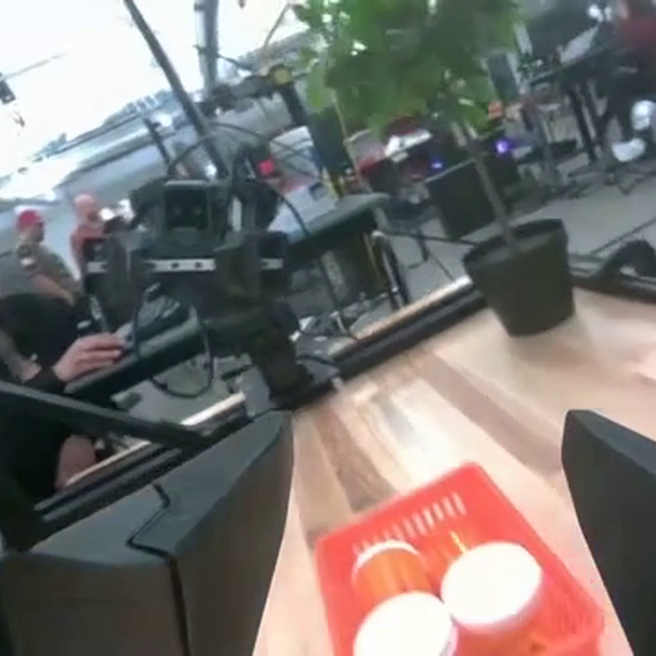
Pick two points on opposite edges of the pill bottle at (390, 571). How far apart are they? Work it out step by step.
Physical span ≈ 4.5 cm
Endpoints: (351, 582), (423, 563)
Span in pixels = √((423 - 351)² + (582 - 563)²) = 74 px
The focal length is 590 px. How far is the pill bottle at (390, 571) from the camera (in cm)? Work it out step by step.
Distance from the camera = focal length · physical span / span in pixels = 590 · 4.5 / 74 = 35.9 cm
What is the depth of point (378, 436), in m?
0.586
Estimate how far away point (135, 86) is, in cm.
365.2
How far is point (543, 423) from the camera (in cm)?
48.4
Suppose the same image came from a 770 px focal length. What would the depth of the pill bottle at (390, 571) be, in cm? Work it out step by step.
Distance from the camera = focal length · physical span / span in pixels = 770 · 4.5 / 74 = 46.8 cm
